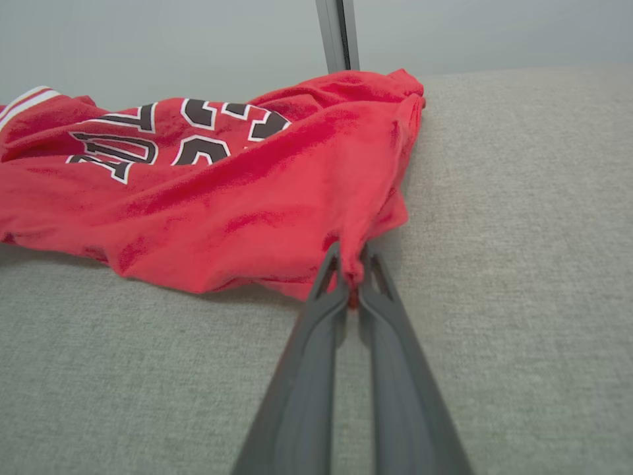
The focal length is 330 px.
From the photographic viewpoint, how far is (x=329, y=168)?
192mm

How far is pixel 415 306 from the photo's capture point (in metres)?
0.139

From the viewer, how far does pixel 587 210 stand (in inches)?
6.10

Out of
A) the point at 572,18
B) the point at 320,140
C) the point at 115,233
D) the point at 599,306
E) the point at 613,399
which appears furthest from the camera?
the point at 572,18

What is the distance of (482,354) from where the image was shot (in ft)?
0.395

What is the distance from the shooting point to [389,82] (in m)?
0.266

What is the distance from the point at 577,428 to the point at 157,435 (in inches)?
6.08

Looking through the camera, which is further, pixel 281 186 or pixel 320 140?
pixel 320 140

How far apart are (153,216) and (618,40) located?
0.757 meters

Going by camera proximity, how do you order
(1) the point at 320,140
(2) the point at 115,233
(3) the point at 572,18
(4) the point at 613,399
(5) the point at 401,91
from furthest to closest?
(3) the point at 572,18 > (5) the point at 401,91 > (1) the point at 320,140 > (2) the point at 115,233 > (4) the point at 613,399

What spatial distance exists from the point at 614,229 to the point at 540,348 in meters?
0.084

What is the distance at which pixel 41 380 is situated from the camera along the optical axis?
0.515ft

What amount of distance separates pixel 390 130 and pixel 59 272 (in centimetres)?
21.6

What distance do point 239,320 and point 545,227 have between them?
0.524 feet

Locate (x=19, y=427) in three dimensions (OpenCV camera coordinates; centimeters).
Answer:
(-12.7, 8.1, 14.5)

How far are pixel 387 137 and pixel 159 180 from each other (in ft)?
0.496

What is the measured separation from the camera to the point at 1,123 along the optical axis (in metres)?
0.254

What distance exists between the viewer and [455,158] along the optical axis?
8.09 inches

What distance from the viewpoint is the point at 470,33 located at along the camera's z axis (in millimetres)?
535

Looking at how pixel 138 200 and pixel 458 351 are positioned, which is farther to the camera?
pixel 138 200

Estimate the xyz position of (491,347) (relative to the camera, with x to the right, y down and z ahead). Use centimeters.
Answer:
(7.0, 4.4, 12.1)

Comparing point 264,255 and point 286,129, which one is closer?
point 264,255

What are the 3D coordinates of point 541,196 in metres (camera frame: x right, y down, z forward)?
(0.128, -0.024, 0.169)
